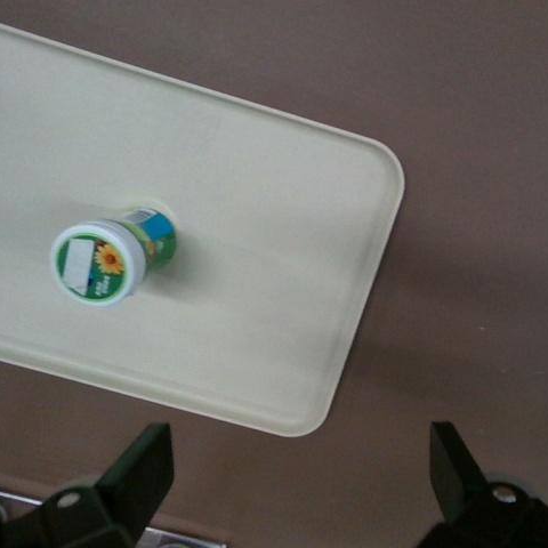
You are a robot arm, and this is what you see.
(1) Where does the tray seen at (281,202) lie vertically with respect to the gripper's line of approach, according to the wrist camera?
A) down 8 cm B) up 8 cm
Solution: B) up 8 cm
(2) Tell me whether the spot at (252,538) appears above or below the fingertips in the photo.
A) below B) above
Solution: A) below
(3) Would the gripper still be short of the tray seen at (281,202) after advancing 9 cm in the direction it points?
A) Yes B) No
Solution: A) Yes
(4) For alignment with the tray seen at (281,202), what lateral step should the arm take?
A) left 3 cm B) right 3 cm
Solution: A) left 3 cm
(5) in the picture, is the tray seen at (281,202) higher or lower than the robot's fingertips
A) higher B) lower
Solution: A) higher
